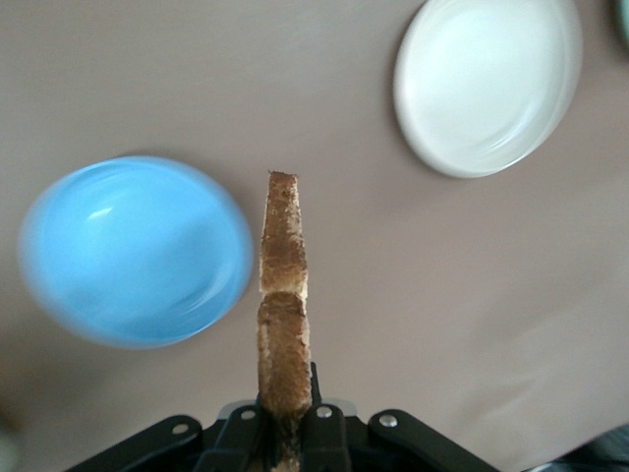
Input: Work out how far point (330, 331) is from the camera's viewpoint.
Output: 48.3 centimeters.
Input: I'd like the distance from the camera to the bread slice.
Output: 12.7 centimeters.
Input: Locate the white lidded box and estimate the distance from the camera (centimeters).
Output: No white lidded box visible.
